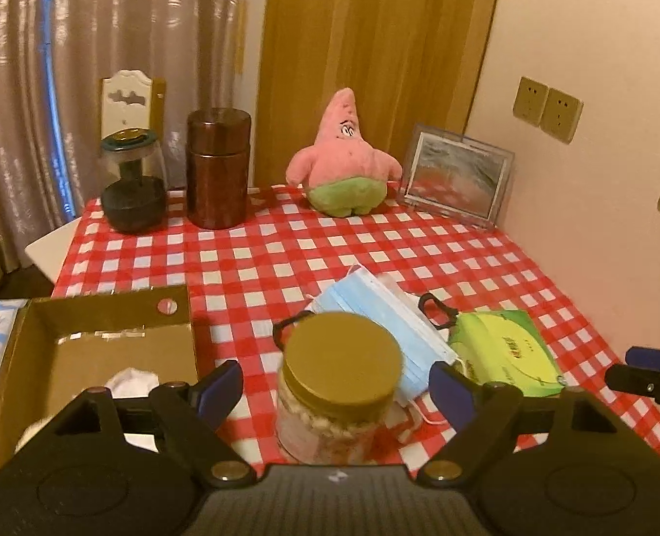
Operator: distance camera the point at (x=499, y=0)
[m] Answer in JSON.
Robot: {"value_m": 0.589}
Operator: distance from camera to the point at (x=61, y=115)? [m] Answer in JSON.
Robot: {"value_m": 1.104}
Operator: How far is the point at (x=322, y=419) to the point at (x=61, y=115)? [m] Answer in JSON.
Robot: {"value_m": 1.594}
